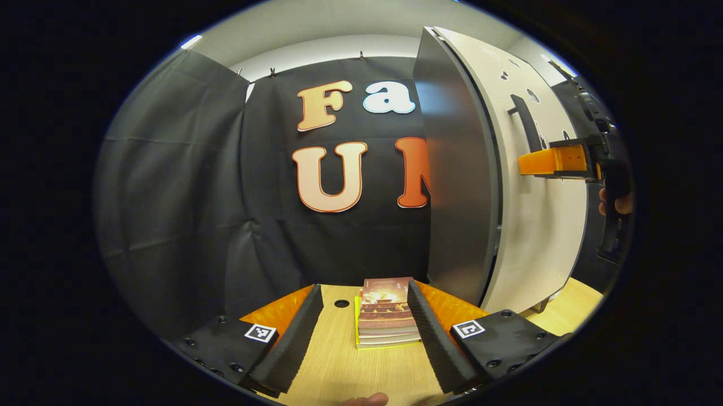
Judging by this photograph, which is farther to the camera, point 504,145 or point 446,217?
point 446,217

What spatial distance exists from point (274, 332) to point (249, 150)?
88.7 cm

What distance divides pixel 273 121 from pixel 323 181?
0.463 m

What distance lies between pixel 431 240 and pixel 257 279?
0.749m

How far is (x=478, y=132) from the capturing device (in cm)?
23.0

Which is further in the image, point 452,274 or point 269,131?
point 269,131

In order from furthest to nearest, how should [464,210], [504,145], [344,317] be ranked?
[344,317], [464,210], [504,145]

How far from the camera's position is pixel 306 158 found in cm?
74.6

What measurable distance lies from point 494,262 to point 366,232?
1.813 feet

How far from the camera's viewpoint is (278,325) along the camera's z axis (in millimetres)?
75

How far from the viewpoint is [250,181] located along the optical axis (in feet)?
2.309

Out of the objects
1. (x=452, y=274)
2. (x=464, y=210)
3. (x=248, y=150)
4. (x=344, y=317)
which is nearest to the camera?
(x=464, y=210)

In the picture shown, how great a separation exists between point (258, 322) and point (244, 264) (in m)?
0.736

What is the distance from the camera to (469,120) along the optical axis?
24.7 centimetres

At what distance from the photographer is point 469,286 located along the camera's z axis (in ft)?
0.894

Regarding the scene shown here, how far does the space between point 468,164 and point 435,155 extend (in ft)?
0.717

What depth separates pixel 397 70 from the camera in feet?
2.315

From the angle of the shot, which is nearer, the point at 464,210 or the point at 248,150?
the point at 464,210

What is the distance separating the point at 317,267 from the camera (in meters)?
0.790

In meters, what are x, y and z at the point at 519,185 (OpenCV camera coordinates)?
(0.246, -0.036, 0.210)

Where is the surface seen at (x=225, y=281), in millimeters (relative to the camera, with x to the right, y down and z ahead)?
(-557, 343, 501)

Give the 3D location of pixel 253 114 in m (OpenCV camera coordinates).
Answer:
(-0.576, -0.541, 0.699)

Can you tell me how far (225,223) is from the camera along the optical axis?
573mm
